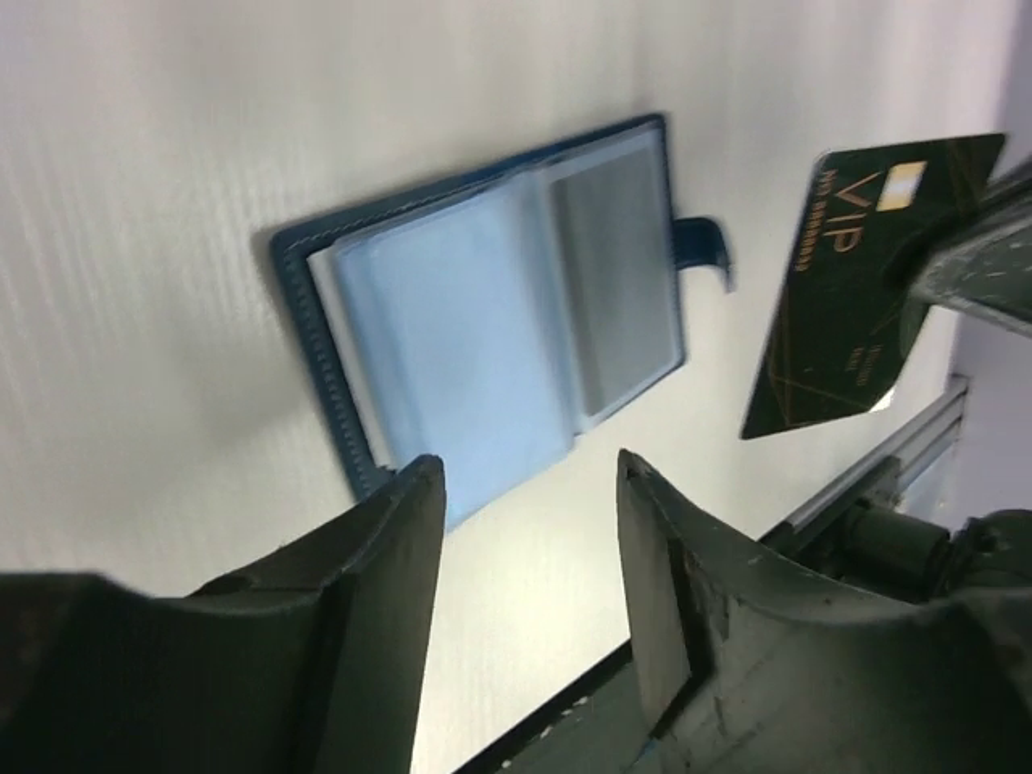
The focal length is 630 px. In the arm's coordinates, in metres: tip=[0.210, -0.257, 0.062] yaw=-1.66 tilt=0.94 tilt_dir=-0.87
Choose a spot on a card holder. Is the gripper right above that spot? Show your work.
Card holder: pixel (486, 310)
Going straight down, the gripper lands at: (418, 425)
Error right in the image ~ 0.024 m
Error up in the image ~ 0.031 m
Image right, in the arm's axes = (cos(yaw), sin(yaw)) = (cos(-1.66), sin(-1.66)) = (-0.089, -0.996)
Image up, in the arm's axes = (-sin(yaw), cos(yaw)) = (0.996, -0.089)
Move = error right * image right + error up * image up = 0.024 * (-0.089, -0.996) + 0.031 * (0.996, -0.089) = (0.029, -0.027) m
Goal = tip + move = (0.210, -0.257) + (0.029, -0.027) = (0.239, -0.284) m
Distance to move = sqrt(0.029**2 + (-0.027)**2) = 0.040 m
Lined up (within 0.02 m)? 0.040 >= 0.02, so no
